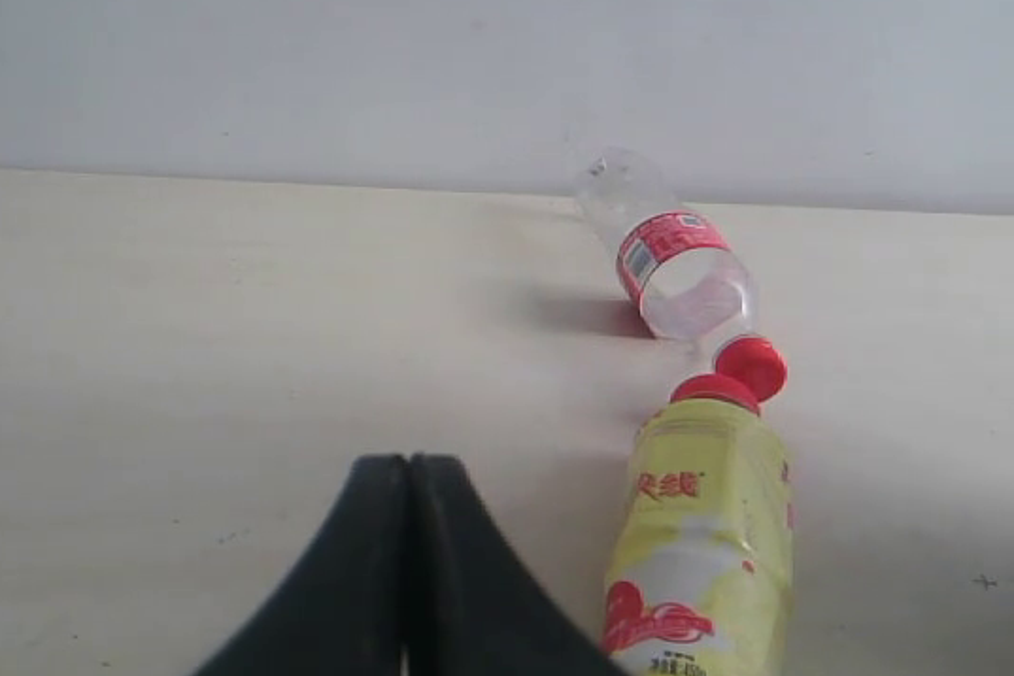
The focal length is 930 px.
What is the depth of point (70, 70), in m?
0.630
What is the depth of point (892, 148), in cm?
74.3
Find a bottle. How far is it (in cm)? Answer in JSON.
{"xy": [701, 559], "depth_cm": 31.1}
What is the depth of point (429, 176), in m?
0.705
